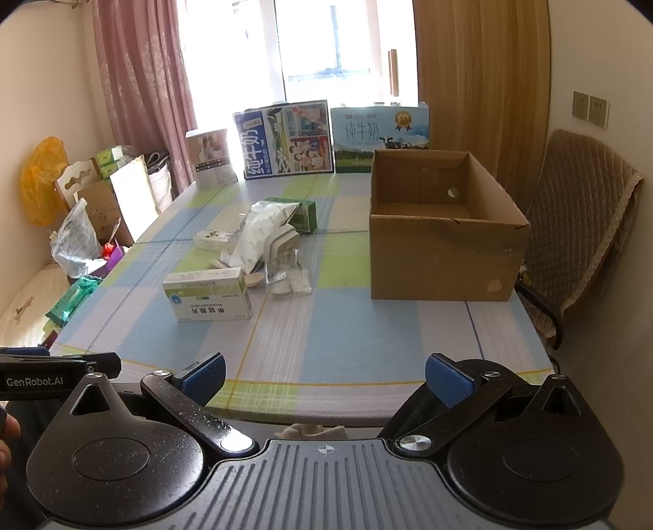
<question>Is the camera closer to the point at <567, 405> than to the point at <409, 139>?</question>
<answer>Yes.</answer>
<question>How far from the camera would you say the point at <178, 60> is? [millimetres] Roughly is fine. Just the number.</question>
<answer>1272</answer>
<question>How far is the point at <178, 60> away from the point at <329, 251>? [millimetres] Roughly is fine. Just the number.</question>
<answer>1670</answer>
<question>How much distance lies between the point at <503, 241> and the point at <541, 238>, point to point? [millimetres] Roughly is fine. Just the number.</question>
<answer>689</answer>
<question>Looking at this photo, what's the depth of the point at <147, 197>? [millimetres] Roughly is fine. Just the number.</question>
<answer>1418</answer>
